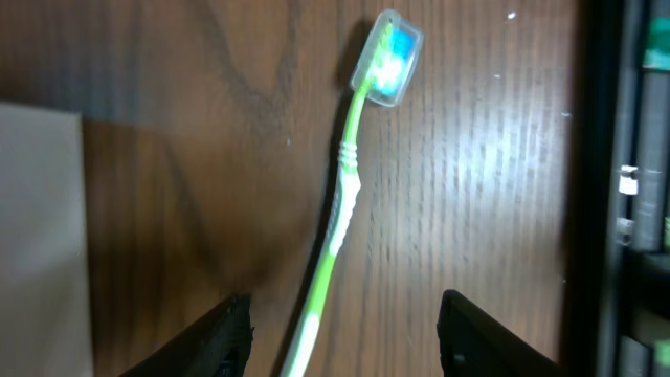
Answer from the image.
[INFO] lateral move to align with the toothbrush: Right by 2.3 centimetres.
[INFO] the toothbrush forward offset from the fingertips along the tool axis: 8.7 centimetres.
